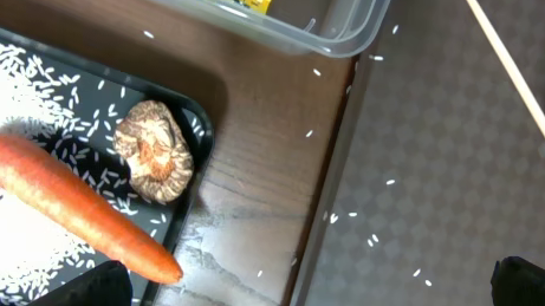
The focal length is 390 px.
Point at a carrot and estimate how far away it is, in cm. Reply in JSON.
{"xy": [14, 161], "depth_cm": 20.7}
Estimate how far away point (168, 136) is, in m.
0.230
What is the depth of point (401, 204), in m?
0.293
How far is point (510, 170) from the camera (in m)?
0.307
